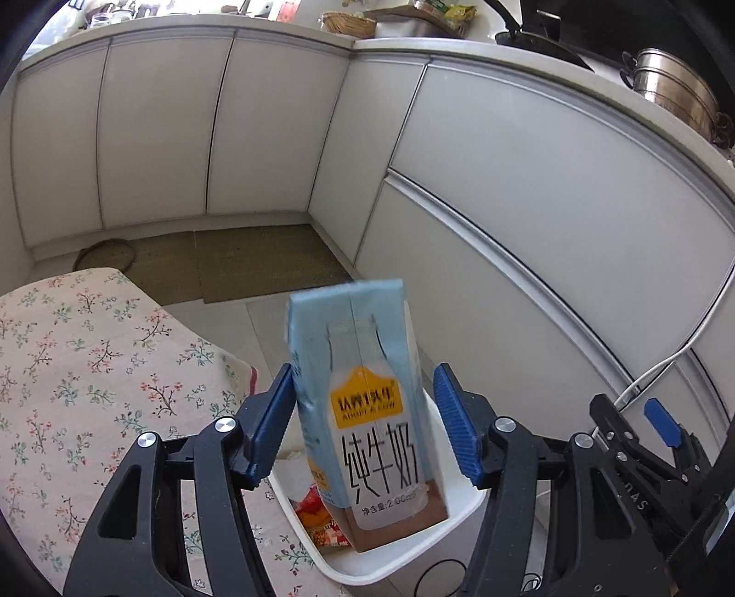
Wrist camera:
i need the depth for the surface at (132, 347)
Use centimetres. Round it. Digits only. 26
how far away is the surface at (313, 187) from the camera in this shot
Use centimetres. Round it. Digits only. 101
What's the z-distance of the surface at (327, 156) from the camera (centimetres)? Round it. Digits only. 90
Give me the depth of the surface at (217, 137). Use centimetres. Round it. Digits only. 68
How far off is the surface at (468, 268) from whoever took this picture (centimetres)? Round it. Digits only. 53
From where this photo was taken, how far away is the surface at (366, 340) (centimetres)? Round it. Digits only. 11
